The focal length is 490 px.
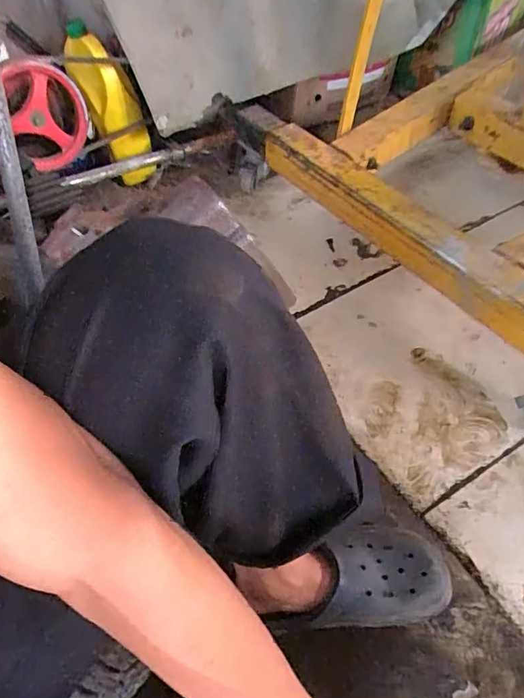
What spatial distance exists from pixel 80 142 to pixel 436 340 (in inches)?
31.40

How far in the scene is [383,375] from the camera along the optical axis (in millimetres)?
845

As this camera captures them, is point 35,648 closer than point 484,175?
Yes

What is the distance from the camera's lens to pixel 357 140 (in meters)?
0.993

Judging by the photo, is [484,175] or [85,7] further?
[484,175]

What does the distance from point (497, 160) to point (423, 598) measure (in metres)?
0.987

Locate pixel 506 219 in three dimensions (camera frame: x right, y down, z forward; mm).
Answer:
(541, -286, 1114)

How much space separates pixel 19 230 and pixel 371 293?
2.206ft

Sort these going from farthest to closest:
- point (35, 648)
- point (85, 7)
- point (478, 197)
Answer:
point (478, 197) > point (85, 7) > point (35, 648)

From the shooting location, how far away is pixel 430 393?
0.826 meters

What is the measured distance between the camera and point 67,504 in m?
0.226

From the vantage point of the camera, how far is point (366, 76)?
1.334m

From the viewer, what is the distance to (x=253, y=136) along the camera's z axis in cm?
107.9

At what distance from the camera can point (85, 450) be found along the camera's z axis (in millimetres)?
246

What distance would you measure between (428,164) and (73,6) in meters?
0.835

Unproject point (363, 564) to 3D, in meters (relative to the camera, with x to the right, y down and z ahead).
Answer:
(0.119, 0.253, 0.568)

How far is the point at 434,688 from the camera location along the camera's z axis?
556 mm

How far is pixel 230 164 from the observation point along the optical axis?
3.722 ft

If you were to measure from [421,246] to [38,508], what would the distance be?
2.461 feet

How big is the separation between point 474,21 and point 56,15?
103.6 cm

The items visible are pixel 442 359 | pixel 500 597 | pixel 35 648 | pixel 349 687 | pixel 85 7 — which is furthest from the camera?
pixel 85 7

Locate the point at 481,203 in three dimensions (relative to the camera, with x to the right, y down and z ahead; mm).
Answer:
(501, -332, 1148)
